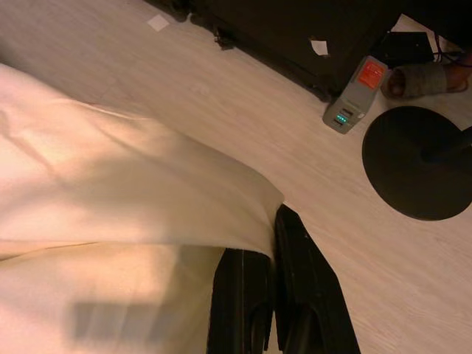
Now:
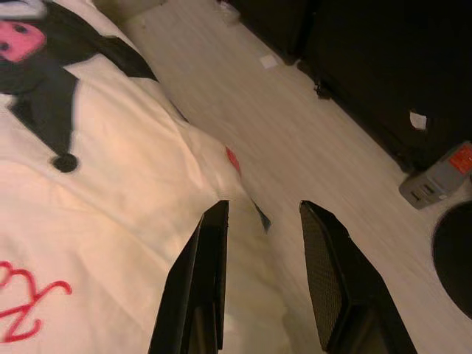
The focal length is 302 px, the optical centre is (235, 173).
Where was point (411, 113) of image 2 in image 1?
[312, 41]
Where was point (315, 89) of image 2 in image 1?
[215, 41]
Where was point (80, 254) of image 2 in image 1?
out of view
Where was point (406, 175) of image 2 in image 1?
[326, 104]
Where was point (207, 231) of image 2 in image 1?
on the gripper
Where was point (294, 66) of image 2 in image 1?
[187, 21]
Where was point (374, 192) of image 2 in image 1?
[301, 129]
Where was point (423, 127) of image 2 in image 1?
[326, 53]
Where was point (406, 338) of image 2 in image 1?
on the gripper
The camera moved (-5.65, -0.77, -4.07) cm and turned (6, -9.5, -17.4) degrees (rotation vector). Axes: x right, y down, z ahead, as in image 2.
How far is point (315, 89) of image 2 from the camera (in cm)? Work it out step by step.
In image 1: (215, 41)
Lens distortion: small
Corrected for the turn = (215, 41) rotated by (-6, 9.5, 17.4) degrees = (299, 83)
Parallax in x = 299 - 315 = -16 px
Pixels from centre = 299 - 235 = 64 px
Depth = (focal length · move right - pixels from centre · move ahead) / parallax = (302 · (-5.65) - 64 · (-4.07)) / (-16) = (-1706.3 - (-260.48)) / (-16) = -1445.82 / (-16) = 90.4 cm
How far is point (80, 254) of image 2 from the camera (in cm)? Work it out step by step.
In image 1: out of view, so can't triangulate
Depth ≈ 20.9 cm
